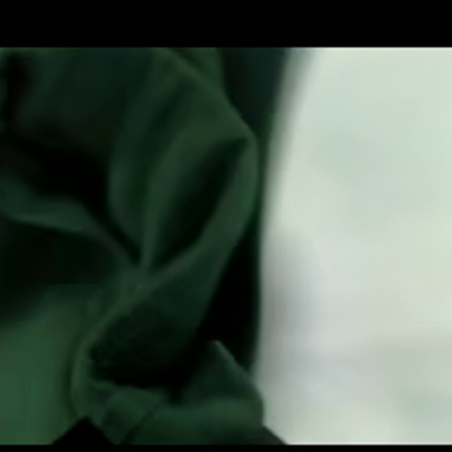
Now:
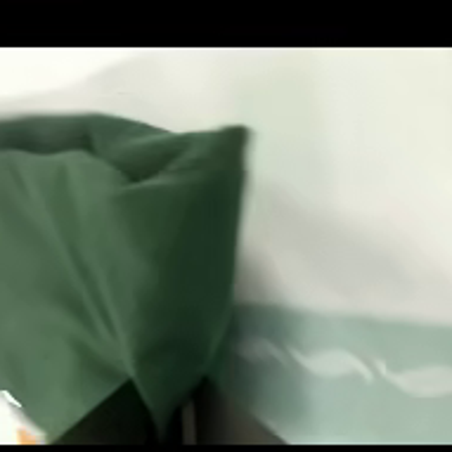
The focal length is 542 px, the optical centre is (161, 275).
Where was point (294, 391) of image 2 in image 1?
out of view
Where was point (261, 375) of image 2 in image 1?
out of view
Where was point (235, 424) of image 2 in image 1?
on the gripper
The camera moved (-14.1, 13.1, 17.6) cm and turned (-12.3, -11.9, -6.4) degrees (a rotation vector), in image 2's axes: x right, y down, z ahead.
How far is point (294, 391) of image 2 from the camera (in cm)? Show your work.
Same point in image 1: out of view, so can't triangulate
Depth ≈ 23.5 cm
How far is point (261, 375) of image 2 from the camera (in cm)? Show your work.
Same point in image 1: out of view, so can't triangulate
Depth ≈ 24.7 cm
